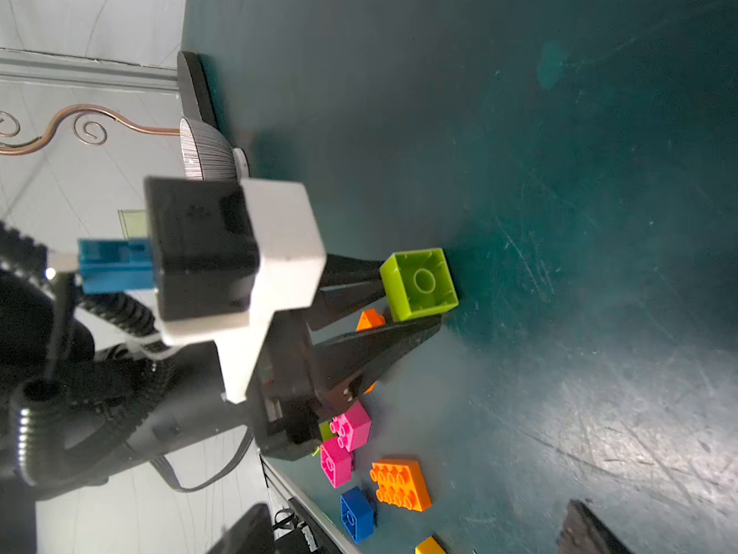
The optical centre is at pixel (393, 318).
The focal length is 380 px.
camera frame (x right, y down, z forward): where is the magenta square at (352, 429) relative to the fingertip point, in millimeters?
[-50, 45, 230]
